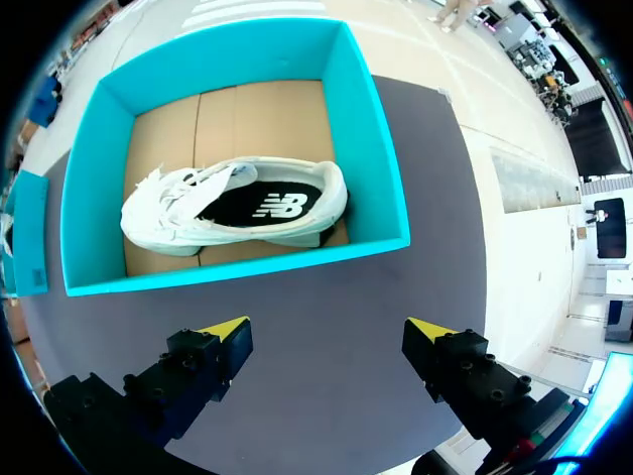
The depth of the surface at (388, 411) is 29 cm.
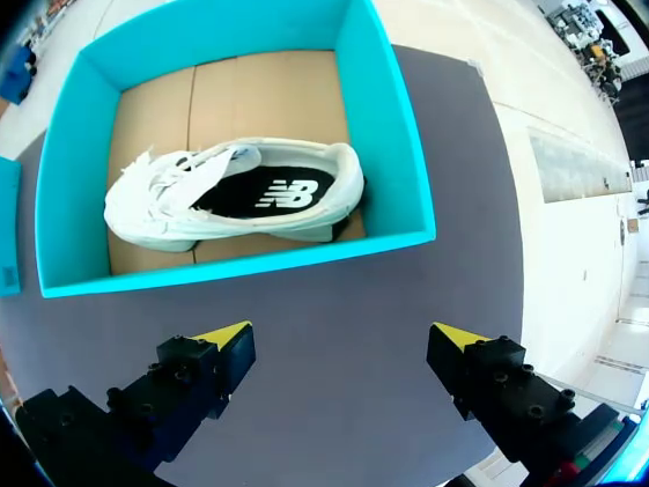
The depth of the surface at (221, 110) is 26 cm.
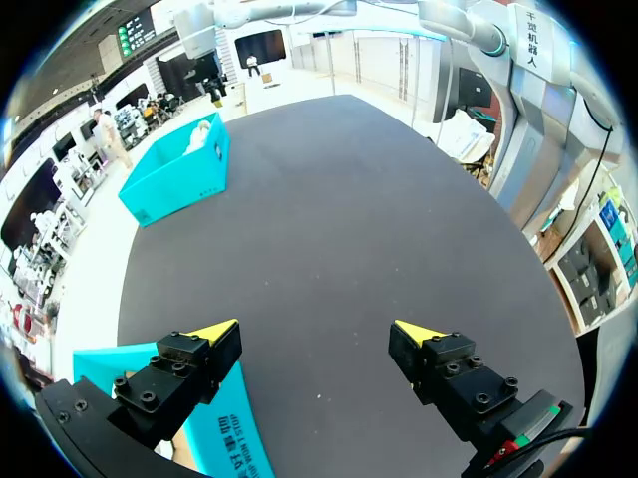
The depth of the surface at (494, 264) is 30 cm.
